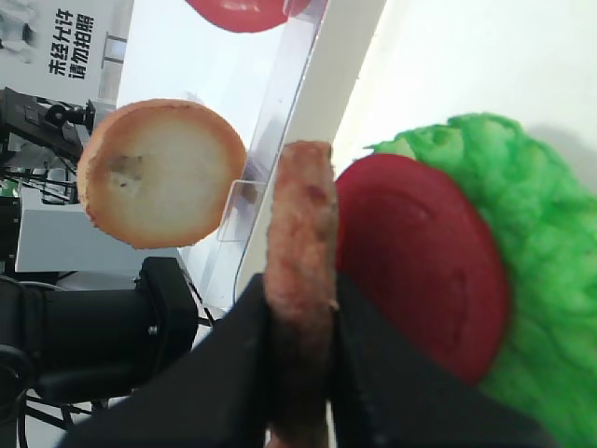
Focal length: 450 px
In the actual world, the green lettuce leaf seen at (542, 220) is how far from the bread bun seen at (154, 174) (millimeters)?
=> approx. 203 millimetres
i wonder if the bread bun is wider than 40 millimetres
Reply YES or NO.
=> YES
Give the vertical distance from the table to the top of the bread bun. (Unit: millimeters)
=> approx. 98 millimetres
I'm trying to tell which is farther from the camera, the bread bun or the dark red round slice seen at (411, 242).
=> the bread bun
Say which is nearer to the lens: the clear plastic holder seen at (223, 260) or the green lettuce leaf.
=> the green lettuce leaf
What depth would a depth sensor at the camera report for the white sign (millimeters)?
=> approx. 2041 millimetres
